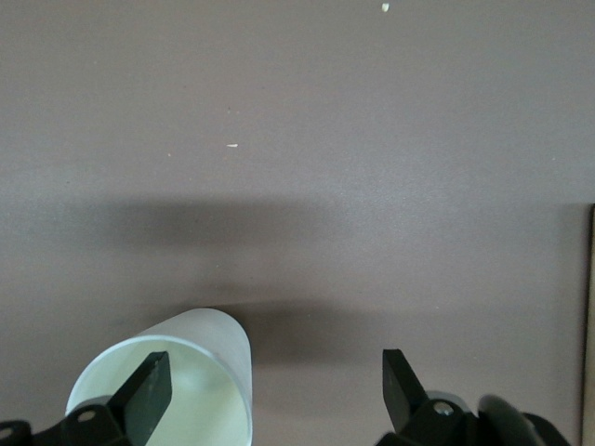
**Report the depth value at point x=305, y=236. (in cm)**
22.2

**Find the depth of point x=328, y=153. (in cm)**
22.0

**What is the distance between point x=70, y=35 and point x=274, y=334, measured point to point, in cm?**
22.0

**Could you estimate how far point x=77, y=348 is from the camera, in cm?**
22.2

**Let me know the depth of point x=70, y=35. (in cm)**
21.5

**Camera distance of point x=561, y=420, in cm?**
22.9

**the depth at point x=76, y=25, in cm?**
21.5

